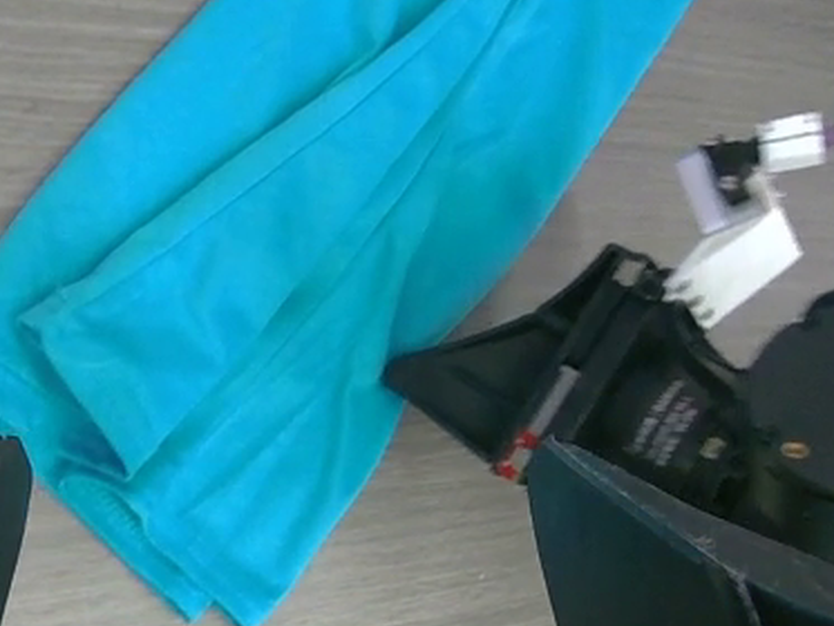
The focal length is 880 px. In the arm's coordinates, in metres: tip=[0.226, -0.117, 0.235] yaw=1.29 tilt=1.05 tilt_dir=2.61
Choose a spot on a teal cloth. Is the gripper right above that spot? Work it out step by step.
Teal cloth: pixel (347, 146)
Where the gripper would land: (60, 455)
Gap right in the image ≈ 0.116 m
Gap up in the image ≈ 0.135 m
Image right, in the arm's axes = (cos(yaw), sin(yaw)) = (cos(1.29), sin(1.29)) = (0.277, 0.961)
Image up, in the arm's axes = (-sin(yaw), cos(yaw)) = (-0.961, 0.277)
Move = gap right × image right + gap up × image up = 0.116 × (0.277, 0.961) + 0.135 × (-0.961, 0.277) = (-0.098, 0.149) m
Goal = tip + move = (0.226, -0.117) + (-0.098, 0.149) = (0.128, 0.032) m
Distance to move = √((-0.098)² + 0.149²) = 0.178 m
Lined up (within 0.02 m)? 0.178 ≥ 0.02, so no
